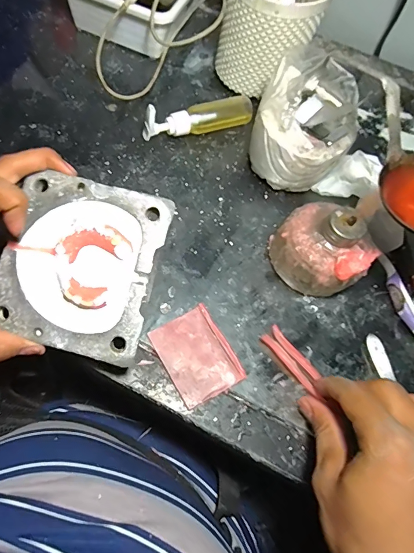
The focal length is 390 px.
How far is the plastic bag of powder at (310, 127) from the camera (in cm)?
36.5
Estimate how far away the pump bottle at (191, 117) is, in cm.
40.3
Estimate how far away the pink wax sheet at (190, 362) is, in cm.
31.9
